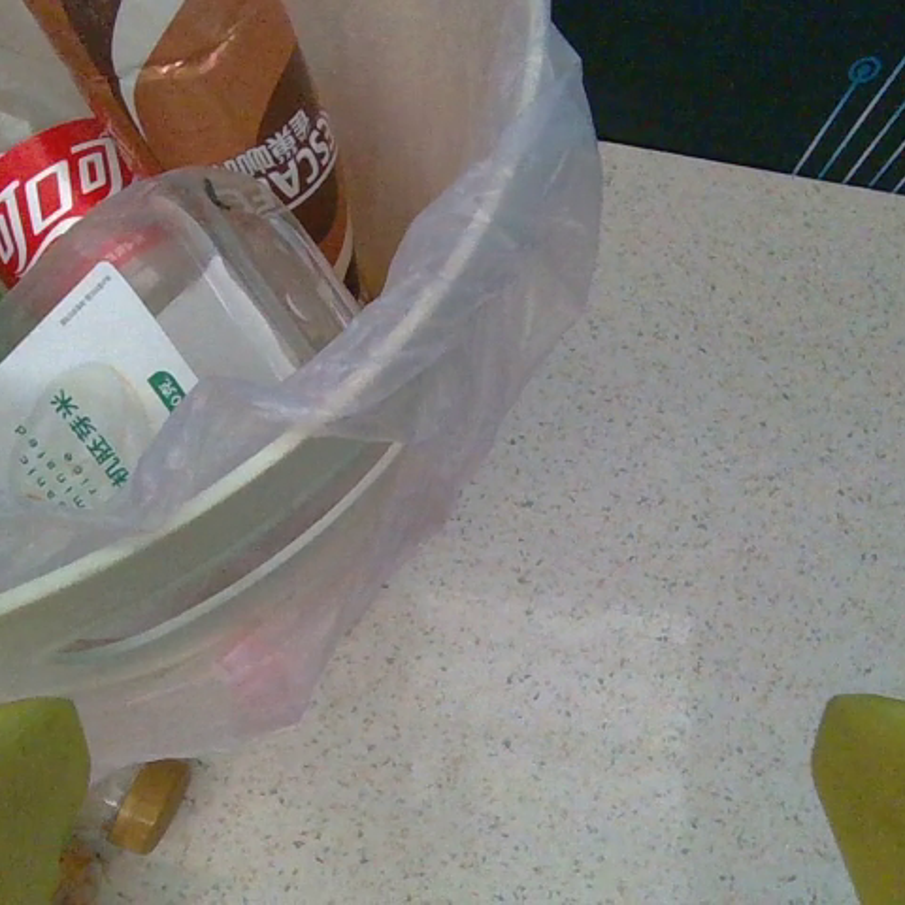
With the brown-labelled bottle at (x=236, y=114) as the reference, the white-labelled bottle at (x=74, y=394) lies to the left in the picture.
Horizontally in the image, the red-labelled bottle at (x=38, y=200) is, relative to the brown-labelled bottle at (x=236, y=114), to the left.
Sliding the white-labelled bottle at (x=74, y=394) over to the brown-labelled bottle at (x=236, y=114) would move it in the image in this vertical direction: up.
best vertical move in the frame to get away from the red-labelled bottle at (x=38, y=200): down
